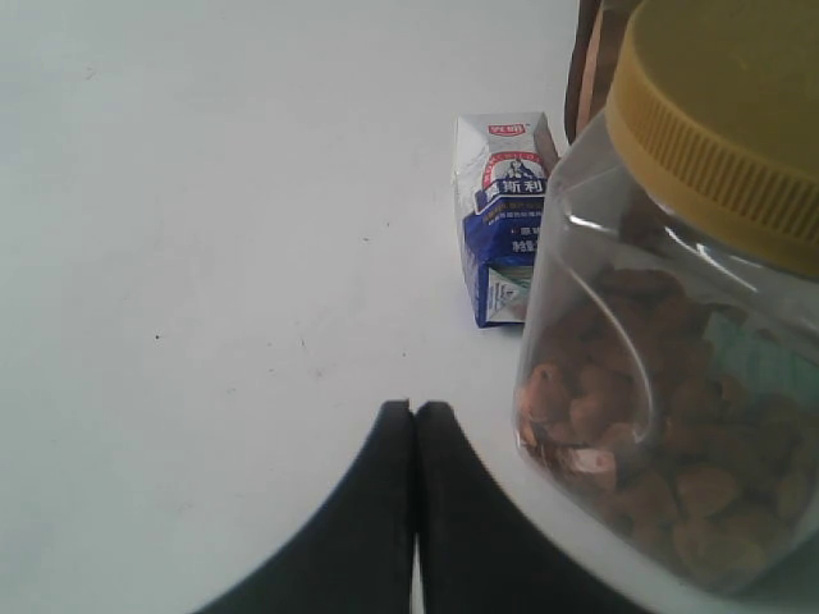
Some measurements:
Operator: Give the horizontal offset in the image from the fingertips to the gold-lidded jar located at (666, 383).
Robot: right by 5.9 cm
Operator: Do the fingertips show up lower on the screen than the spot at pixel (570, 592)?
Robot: no
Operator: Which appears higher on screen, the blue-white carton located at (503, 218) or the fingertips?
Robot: the blue-white carton located at (503, 218)
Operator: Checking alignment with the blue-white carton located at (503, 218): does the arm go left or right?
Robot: right
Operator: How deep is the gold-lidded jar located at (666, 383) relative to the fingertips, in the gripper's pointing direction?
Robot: 2.9 cm
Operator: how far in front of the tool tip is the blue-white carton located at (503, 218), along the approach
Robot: 14.4 cm
